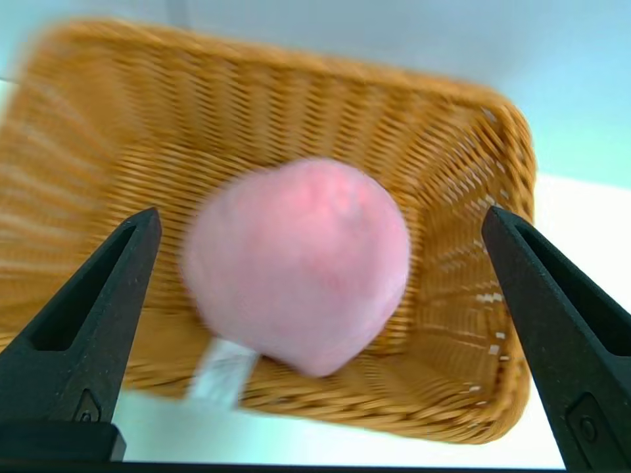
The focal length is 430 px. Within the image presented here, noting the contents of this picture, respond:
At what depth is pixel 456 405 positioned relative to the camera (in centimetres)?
20.1

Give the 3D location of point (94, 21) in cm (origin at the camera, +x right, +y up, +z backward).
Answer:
(-13.0, 12.7, -24.3)

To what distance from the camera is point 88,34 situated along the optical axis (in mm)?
240

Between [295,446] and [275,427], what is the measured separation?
17 millimetres

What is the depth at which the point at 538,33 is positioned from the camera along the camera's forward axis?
0.23 meters

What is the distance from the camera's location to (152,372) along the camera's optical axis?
185 mm

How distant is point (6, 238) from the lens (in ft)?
0.71

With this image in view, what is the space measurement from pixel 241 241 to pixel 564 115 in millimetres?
222

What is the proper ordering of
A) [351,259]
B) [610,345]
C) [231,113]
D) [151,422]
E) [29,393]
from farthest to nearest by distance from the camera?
[231,113]
[151,422]
[351,259]
[610,345]
[29,393]

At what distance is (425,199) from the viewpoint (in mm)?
311

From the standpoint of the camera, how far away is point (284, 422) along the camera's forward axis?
267 mm

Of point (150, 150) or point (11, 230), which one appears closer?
point (11, 230)

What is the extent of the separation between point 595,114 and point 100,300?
303 mm

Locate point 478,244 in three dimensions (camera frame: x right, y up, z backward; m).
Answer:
(0.094, -0.004, -0.256)

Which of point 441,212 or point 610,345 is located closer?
point 610,345

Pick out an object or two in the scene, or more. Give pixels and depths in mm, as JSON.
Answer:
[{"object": "basket", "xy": [121, 132], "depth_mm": 298}]

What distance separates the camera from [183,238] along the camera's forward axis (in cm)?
29.3
